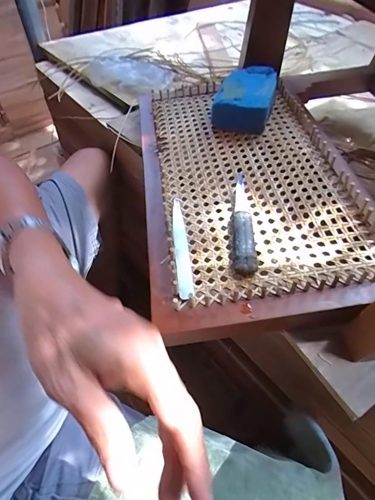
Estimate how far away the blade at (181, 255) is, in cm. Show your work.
Opposite edges: (176, 198), (187, 300)
True size ≈ 12.5 cm
Apparent size = √((187 − 176)² + (300 − 198)²) = 103 px
Focal length ≈ 310 px
Depth = focal length × true size / apparent size = 310 × 12.5 / 103 = 37.6 cm
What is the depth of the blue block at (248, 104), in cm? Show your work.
Opposite edges: (250, 66), (250, 134)
True size ≈ 11.6 cm
Apparent size = 134 − 66 = 68 px
Depth = focal length × true size / apparent size = 310 × 11.6 / 68 = 52.9 cm
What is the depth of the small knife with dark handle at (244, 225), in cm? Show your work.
Opposite edges: (241, 175), (242, 276)
True size ≈ 12.6 cm
Apparent size = √((242 − 241)² + (276 − 175)²) = 101 px
Depth = focal length × true size / apparent size = 310 × 12.6 / 101 = 38.7 cm
